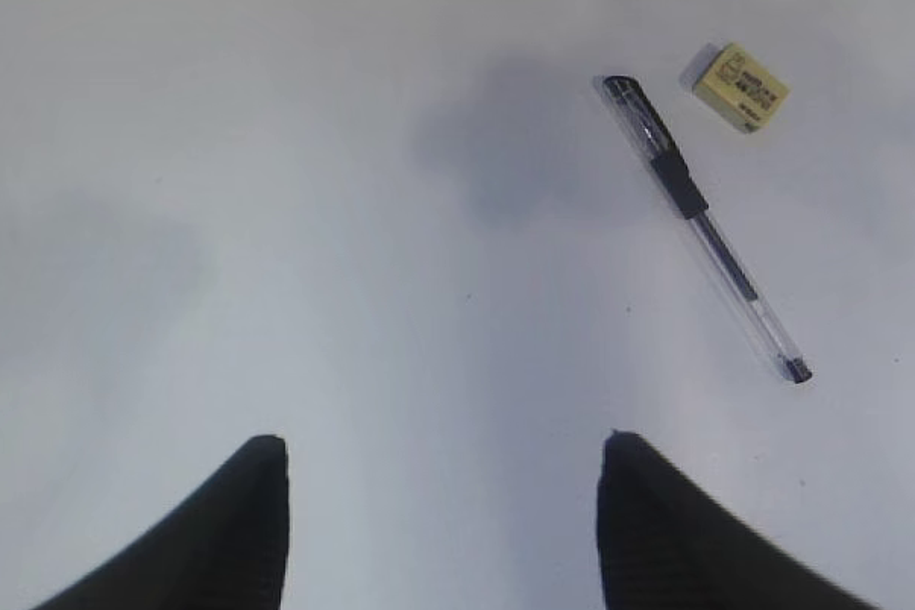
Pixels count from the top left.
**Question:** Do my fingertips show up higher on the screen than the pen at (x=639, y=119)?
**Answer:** no

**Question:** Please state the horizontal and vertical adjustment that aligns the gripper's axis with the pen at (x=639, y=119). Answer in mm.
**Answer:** right: 84, then up: 28

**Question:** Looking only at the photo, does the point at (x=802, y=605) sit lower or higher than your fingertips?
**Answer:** lower

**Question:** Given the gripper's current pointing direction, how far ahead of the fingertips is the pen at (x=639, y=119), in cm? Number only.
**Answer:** 22

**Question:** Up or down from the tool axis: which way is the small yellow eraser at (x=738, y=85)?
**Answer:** up

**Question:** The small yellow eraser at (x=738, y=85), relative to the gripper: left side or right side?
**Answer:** right

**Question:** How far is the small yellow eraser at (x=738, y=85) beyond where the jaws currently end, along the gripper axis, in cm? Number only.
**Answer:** 22

